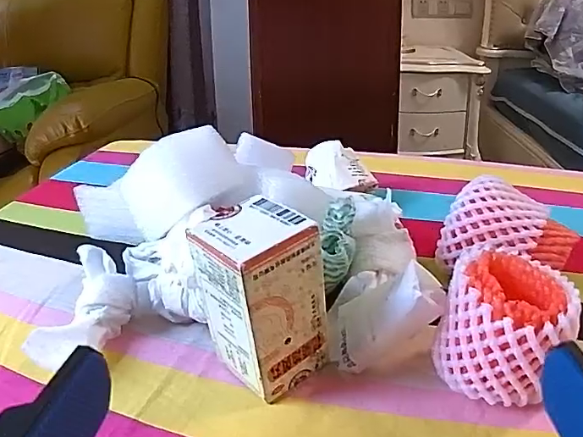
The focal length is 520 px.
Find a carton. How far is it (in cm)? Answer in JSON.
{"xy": [263, 295], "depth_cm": 25.5}
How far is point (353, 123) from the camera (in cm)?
96.5
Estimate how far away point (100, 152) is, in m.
0.700
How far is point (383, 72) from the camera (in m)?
0.928
